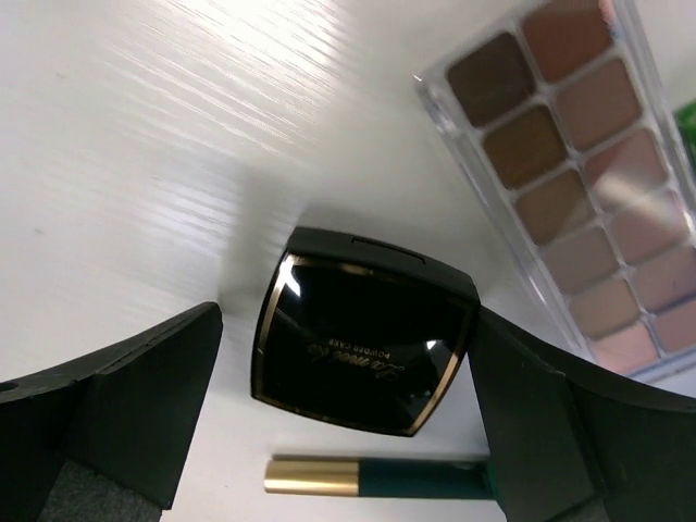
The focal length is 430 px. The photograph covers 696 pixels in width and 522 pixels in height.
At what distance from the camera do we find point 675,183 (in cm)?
12.1

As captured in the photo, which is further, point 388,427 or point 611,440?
point 388,427

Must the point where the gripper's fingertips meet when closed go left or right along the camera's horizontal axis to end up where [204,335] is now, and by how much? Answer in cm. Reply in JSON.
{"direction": "left", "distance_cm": 4.3}

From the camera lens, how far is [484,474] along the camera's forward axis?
0.18m

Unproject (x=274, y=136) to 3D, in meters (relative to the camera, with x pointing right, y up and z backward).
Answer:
(-0.024, 0.036, -0.125)

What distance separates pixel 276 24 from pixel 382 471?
0.554 ft

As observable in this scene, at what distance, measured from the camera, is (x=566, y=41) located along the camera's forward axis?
10.7cm

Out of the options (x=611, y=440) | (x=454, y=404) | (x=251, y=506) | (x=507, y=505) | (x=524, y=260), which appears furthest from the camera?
(x=251, y=506)

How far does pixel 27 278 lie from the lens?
15.1cm

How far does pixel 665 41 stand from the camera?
10.9 cm

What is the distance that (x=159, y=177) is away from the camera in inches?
5.21

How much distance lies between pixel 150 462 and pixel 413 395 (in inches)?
3.06

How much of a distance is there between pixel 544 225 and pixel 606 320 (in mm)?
44

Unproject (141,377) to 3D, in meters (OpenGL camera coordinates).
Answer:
(-0.049, -0.027, -0.097)

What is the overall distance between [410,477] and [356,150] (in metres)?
0.14

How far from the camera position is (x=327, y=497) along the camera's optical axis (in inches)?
7.79

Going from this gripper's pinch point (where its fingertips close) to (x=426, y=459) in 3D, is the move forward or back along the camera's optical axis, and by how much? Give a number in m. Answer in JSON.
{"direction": "forward", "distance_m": 0.034}

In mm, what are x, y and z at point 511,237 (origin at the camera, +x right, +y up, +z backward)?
(49, 6, -135)

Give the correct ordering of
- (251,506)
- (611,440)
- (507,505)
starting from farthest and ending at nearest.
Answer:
(251,506) → (507,505) → (611,440)

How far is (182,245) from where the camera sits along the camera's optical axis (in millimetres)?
143

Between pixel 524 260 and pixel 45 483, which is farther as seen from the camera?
pixel 524 260

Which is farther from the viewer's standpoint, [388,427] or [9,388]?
[388,427]

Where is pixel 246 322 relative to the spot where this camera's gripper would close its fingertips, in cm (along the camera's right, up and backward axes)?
(-3.5, -0.4, -0.6)

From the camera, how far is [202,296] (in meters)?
0.15

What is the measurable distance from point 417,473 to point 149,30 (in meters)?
0.18

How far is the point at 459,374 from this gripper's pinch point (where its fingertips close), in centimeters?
5.3
